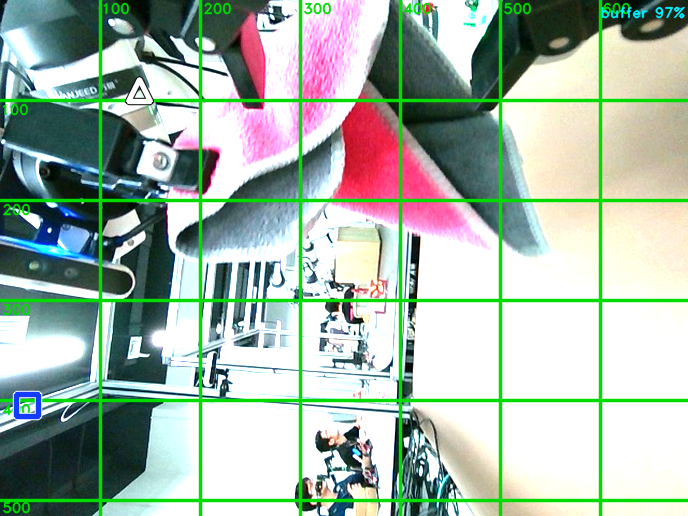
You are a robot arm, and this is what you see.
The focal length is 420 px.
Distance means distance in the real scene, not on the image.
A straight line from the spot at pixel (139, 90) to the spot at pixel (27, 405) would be 49.6 in long.
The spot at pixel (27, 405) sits 47.8 in from the camera.
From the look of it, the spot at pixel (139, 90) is 15.1 in from the camera.
